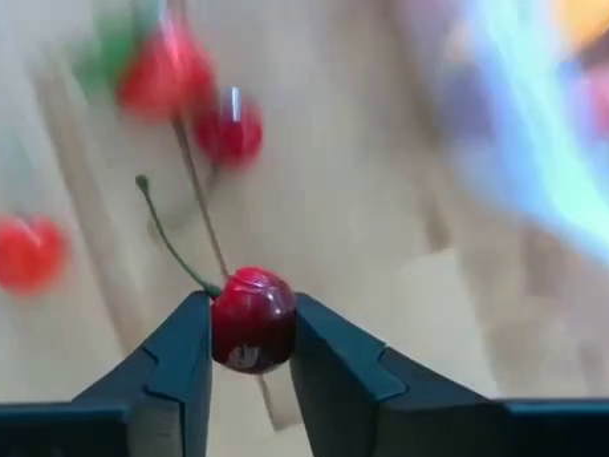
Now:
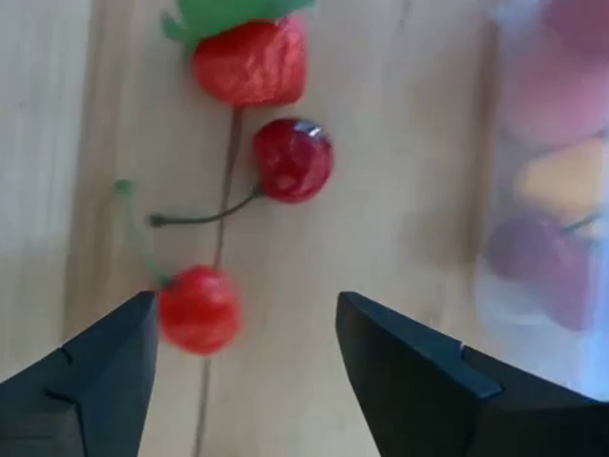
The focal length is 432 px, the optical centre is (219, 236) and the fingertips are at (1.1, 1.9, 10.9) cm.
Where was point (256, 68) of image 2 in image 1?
[163, 73]
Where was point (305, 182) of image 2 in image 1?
[245, 140]
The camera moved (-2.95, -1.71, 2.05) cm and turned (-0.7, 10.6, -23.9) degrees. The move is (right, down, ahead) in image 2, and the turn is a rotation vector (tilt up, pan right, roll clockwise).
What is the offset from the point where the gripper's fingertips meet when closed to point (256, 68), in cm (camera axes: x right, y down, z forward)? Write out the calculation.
Same point in image 1: (163, 73)
Lens distortion: small
Corrected for the turn = (163, 73) rotated by (0.7, -10.6, 23.9) degrees = (157, 37)
Disparity in x = 157 - 256 = -99 px
Pixels from centre = 157 - 219 = -62 px
Depth = (focal length * move right - pixels from centre * move ahead) / disparity = (432 * (-2.95) - (-62) * 2.05) / (-99) = (-1274.4 - (-127.1)) / (-99) = -1147.3 / (-99) = 11.6 cm
Right of the camera = (x - centre x) * depth / focal length = (256 - 219) * 11.6 / 432 = 1.0 cm
Down from the camera = (y - centre y) * depth / focal length = (68 - 236) * 11.6 / 432 = -4.5 cm
From the fingertips = (right, down, depth) - fingertips = (1.0, -4.5, 11.6) - (1.1, 1.9, 10.9) = (-0.1, -6.4, 0.7) cm
Between the fingers? no
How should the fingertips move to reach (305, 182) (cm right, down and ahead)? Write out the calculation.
Same point in image 1: (245, 140)
Lens distortion: small
Corrected for the turn = (245, 140) rotated by (0.7, -10.6, 23.9) degrees = (205, 137)
Disparity in x = 205 - 305 = -100 px
Pixels from centre = 205 - 219 = -14 px
Depth = (focal length * move right - pixels from centre * move ahead) / disparity = (432 * (-2.95) - (-14) * 2.05) / (-100) = (-1274.4 - (-28.7)) / (-100) = -1245.7 / (-100) = 12.5 cm
Right of the camera = (x - centre x) * depth / focal length = (305 - 219) * 12.5 / 432 = 2.5 cm
Down from the camera = (y - centre y) * depth / focal length = (182 - 236) * 12.5 / 432 = -1.6 cm
From the fingertips = (right, down, depth) - fingertips = (2.5, -1.6, 12.5) - (1.1, 1.9, 10.9) = (1.4, -3.5, 1.6) cm
Between the fingers? no
